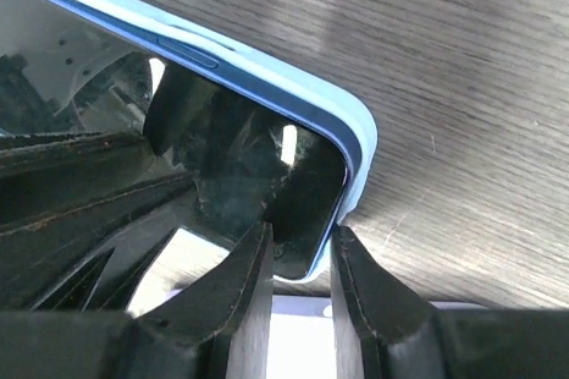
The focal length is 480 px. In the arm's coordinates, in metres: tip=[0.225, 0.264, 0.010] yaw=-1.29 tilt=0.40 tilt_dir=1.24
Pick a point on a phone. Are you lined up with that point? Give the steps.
Phone: pixel (38, 49)
Spot straight below the gripper: (301, 235)
Error right in the picture ≈ -0.080 m
Error up in the picture ≈ 0.050 m
Picture right, in the arm's axes = (cos(yaw), sin(yaw)) = (cos(-1.29), sin(-1.29)) = (0.277, -0.961)
Picture up, in the arm's axes = (-sin(yaw), cos(yaw)) = (0.961, 0.277)
Move = error right × picture right + error up × picture up = -0.080 × (0.277, -0.961) + 0.050 × (0.961, 0.277) = (0.026, 0.091) m
Goal = tip + move = (0.225, 0.264) + (0.026, 0.091) = (0.251, 0.355) m
Length of the move = √(0.026² + 0.091²) = 0.095 m
Lined up (within 0.02 m)? 0.095 ≥ 0.02, so no
